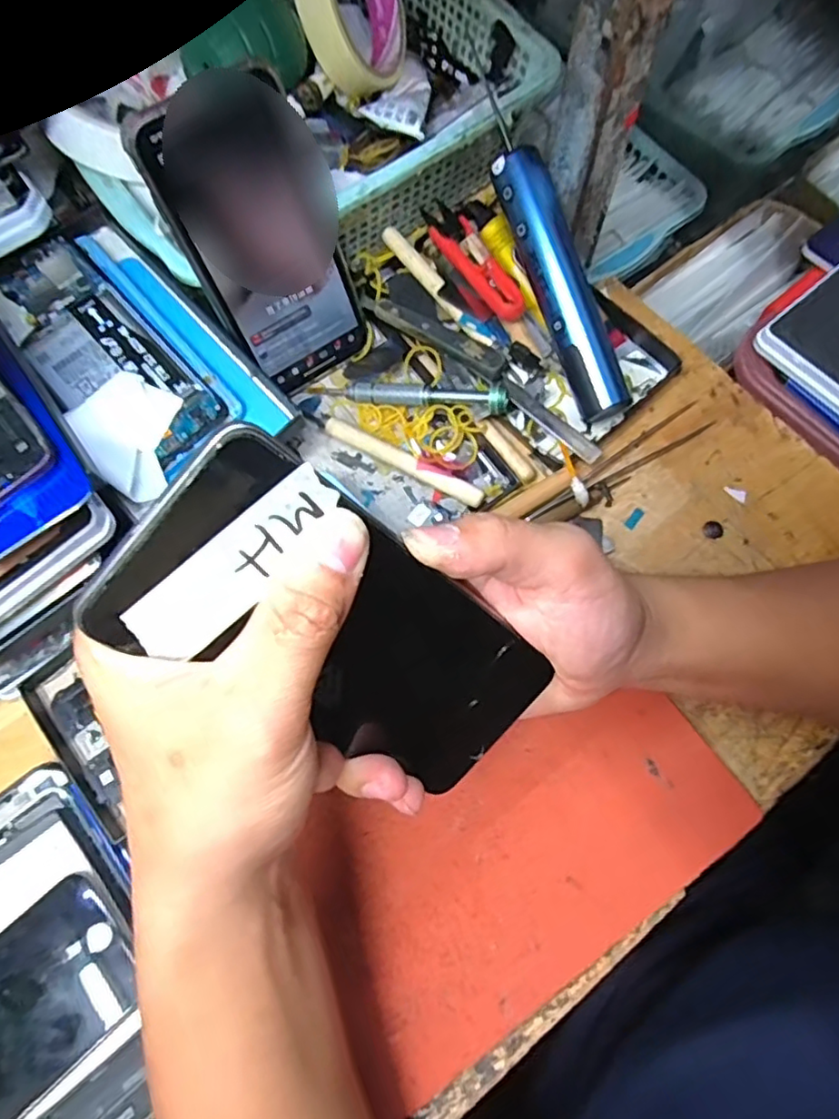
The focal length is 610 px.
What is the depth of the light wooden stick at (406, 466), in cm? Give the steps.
Edges: (305, 415), (483, 502)
Real span across the view ≈ 11.6 cm
Apparent span = √((483 − 305)² + (502 − 415)²) = 198 px
Depth = focal length × real span / apparent span = 610 × 11.6 / 198 = 35.7 cm
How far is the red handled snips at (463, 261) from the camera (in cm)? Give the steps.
Edges: (424, 211), (510, 322)
Real span across the view ≈ 8.6 cm
Apparent span = √((510 − 424)² + (322 − 211)²) = 140 px
Depth = focal length × real span / apparent span = 610 × 8.6 / 140 = 37.5 cm
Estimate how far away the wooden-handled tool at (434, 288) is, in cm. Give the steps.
Edges: (385, 228), (494, 348)
Real span across the view ≈ 10.0 cm
Apparent span = √((494 − 385)² + (348 − 228)²) = 162 px
Depth = focal length × real span / apparent span = 610 × 10.0 / 162 = 37.7 cm
